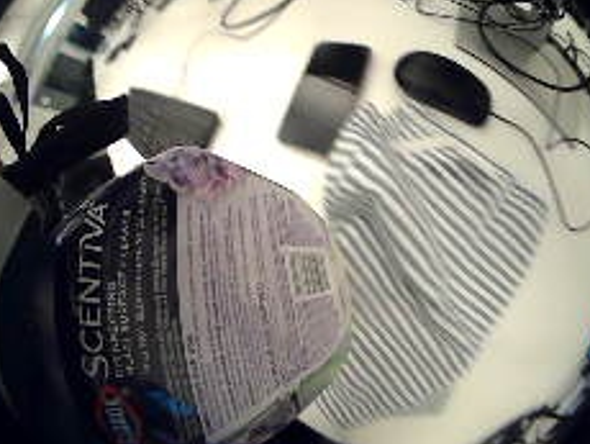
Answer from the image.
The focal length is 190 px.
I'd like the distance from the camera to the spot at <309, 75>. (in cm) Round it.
Estimated at 19cm.
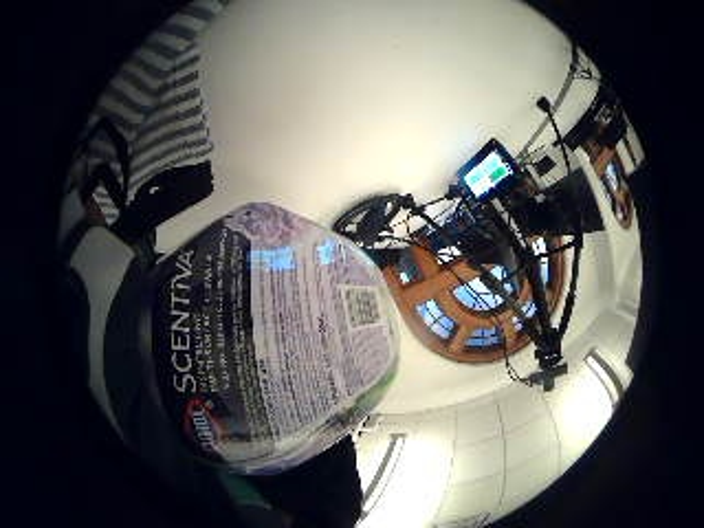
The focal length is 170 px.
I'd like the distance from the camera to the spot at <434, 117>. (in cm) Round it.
Estimated at 15cm.
